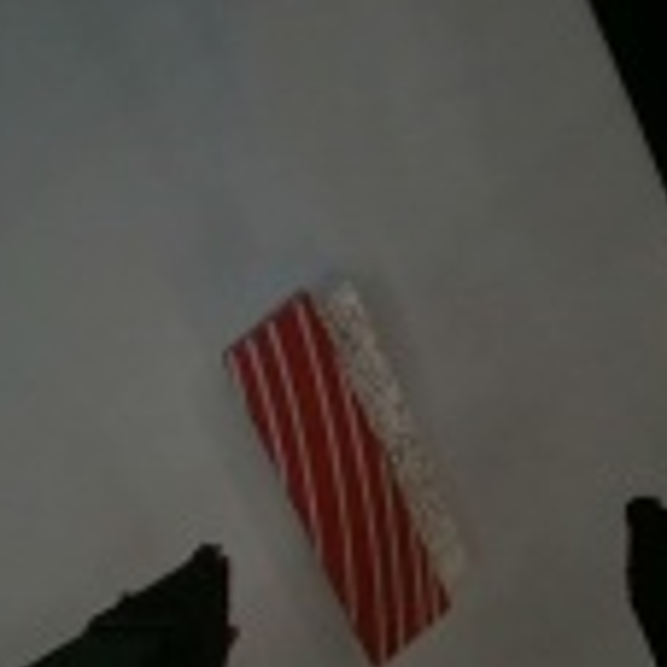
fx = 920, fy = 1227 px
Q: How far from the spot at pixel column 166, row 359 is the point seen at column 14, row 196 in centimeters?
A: Around 5.1cm.
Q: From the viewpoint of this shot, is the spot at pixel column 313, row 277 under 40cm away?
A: Yes
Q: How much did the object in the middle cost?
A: I can't tell its price from the photo.
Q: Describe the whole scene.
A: A long red object with thin pale stripes lies at an angle on a plain, pale surface, with a whitish speckled strip along one of its long sides. Dark shapes, probably the gripper's fingers, poke in at the lower left and right, and the top right corner is black. The picture is dim and a bit blurry.
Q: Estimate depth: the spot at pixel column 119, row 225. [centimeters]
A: I'd estimate 26.0cm.
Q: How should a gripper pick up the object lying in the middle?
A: Gently, across its narrower width
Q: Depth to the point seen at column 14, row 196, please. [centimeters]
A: It's about 25.7cm away.
